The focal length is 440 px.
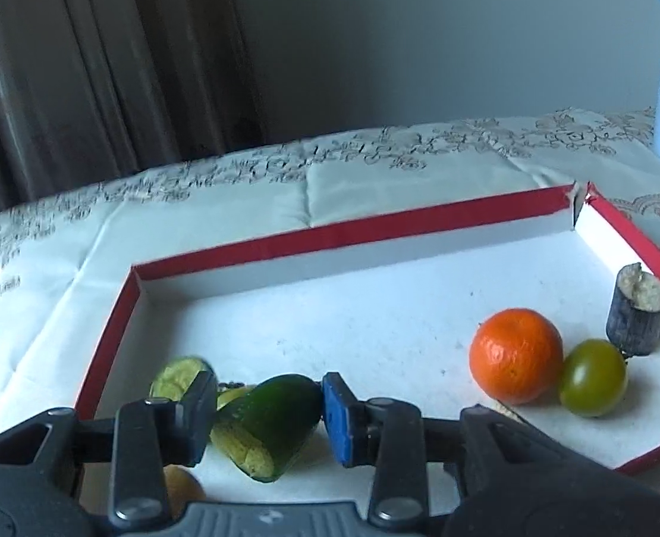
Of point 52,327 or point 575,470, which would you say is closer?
point 575,470

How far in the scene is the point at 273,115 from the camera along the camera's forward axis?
1.202m

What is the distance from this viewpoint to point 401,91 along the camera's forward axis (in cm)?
104.7

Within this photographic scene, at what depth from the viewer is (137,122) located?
79.3cm

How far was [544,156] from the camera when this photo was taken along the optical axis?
41.5 centimetres

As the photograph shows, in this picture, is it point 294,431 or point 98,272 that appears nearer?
point 294,431

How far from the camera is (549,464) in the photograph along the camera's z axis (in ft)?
0.227

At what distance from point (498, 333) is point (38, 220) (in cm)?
50.4

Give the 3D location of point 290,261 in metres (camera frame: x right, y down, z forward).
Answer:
(-0.025, -0.004, 0.278)

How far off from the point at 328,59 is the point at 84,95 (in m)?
0.629

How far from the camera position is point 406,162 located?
1.424ft

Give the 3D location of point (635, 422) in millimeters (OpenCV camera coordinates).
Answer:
(148, 70, 164)

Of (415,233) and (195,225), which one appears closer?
(415,233)

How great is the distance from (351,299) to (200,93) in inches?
37.13

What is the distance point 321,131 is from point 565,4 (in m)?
0.737

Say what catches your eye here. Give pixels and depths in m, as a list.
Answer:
- green tomato (592, 379): 0.161 m
- dark green fruit chunk (268, 442): 0.149 m
- cane stub (640, 317): 0.184 m
- mandarin (515, 355): 0.172 m
- red-rimmed tray (342, 236): 0.277 m

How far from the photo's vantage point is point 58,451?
6.9 centimetres

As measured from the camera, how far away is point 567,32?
80.4 cm
